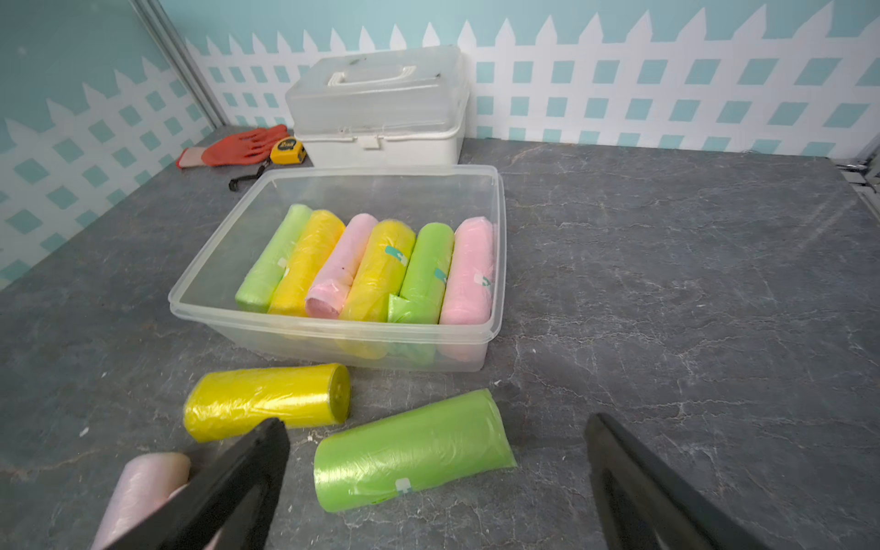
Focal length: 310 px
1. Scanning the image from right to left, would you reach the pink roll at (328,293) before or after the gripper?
after
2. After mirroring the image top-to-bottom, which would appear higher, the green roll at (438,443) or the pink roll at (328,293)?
the green roll
